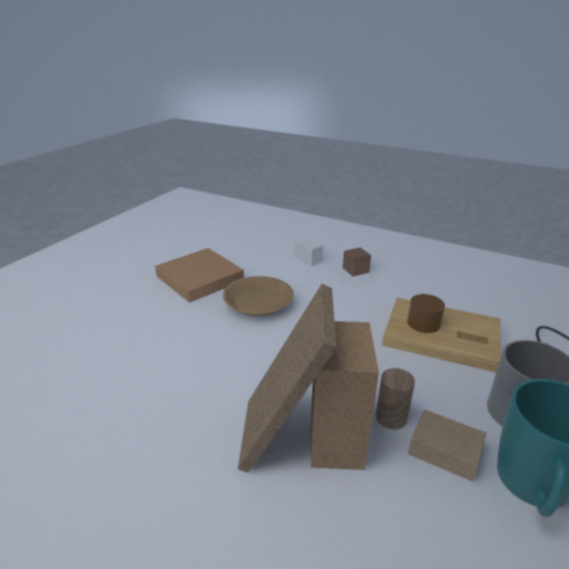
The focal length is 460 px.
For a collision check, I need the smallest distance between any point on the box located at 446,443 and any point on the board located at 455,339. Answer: 141 mm.
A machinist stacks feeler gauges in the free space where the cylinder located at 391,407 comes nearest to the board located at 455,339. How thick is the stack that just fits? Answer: 123 mm.
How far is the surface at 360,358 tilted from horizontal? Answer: 0 degrees.
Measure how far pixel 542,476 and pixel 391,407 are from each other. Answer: 169 mm.
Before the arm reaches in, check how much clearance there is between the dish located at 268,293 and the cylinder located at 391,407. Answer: 244 mm.
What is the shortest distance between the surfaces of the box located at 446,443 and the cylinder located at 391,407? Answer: 16 mm.
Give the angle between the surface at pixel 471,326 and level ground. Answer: 0 degrees.
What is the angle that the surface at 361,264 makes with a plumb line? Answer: 0 degrees.
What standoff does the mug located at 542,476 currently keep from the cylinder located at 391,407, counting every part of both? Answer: 102 mm.
